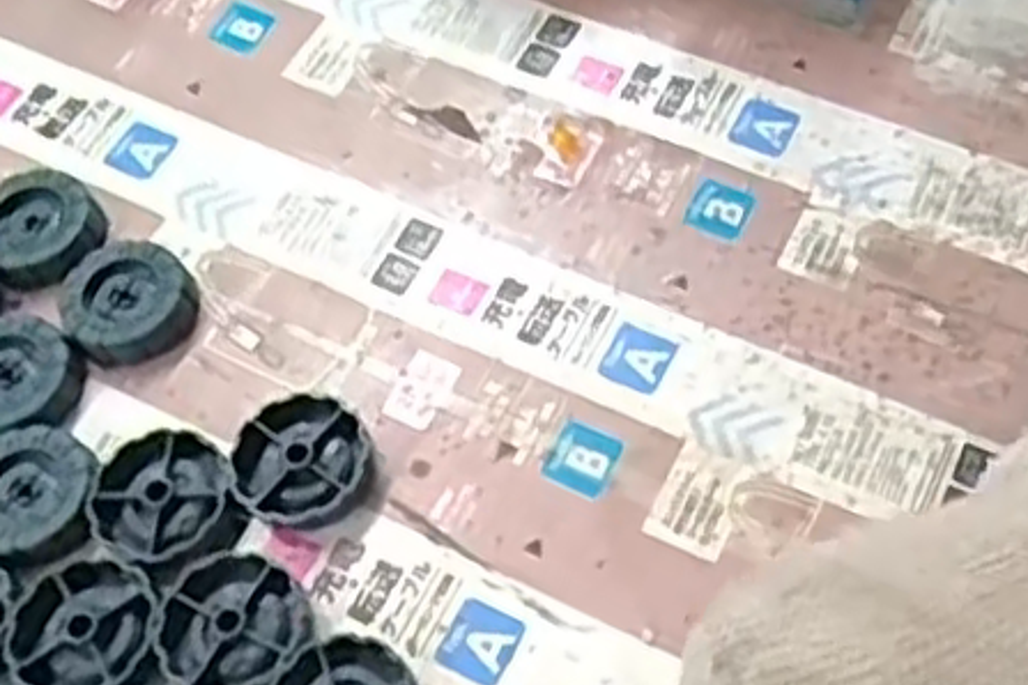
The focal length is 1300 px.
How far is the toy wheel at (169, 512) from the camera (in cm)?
37.1
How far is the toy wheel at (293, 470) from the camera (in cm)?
37.9
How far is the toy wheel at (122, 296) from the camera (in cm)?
40.5
